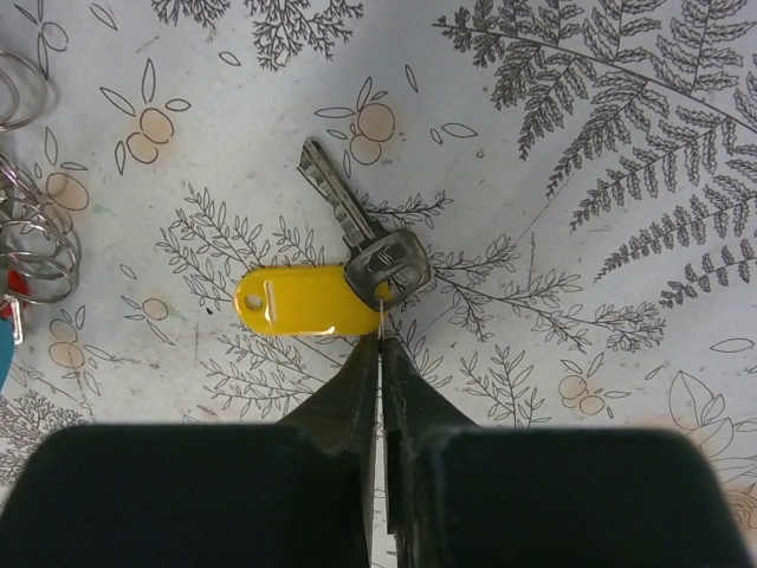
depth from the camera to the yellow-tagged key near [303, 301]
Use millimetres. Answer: Approximately 143 millimetres.
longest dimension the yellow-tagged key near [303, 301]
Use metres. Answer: Approximately 0.040 metres.
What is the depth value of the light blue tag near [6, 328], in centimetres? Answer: Depth: 14.1 centimetres.
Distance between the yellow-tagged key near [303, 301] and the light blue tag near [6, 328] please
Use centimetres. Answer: approx 9.2 centimetres
